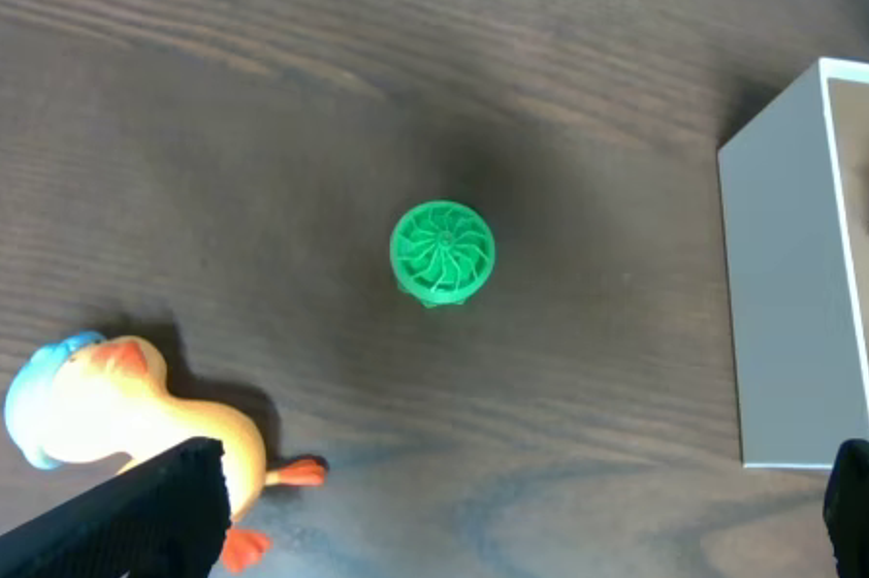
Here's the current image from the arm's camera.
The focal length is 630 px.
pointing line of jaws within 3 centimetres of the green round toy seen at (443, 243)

no

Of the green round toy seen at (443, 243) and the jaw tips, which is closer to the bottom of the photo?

The jaw tips are closer to the bottom edge than the green round toy seen at (443, 243).

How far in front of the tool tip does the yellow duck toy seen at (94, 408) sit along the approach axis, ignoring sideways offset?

Measured along the approach axis, the fingertips are short of the yellow duck toy seen at (94, 408) by 12.0 centimetres.

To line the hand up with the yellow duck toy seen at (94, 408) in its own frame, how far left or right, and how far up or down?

The alignment correction needed for the yellow duck toy seen at (94, 408) in the gripper frame is 16.5 centimetres to the left and 9.0 centimetres down.

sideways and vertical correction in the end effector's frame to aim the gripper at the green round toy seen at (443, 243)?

The sideways and vertical offset from the gripper's axis to the green round toy seen at (443, 243) is 3.7 centimetres to the left and 6.0 centimetres down.

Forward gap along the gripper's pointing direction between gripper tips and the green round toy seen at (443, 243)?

Counting only the direction the gripper points, the green round toy seen at (443, 243) is ahead of the jaw tips by 20.7 centimetres.

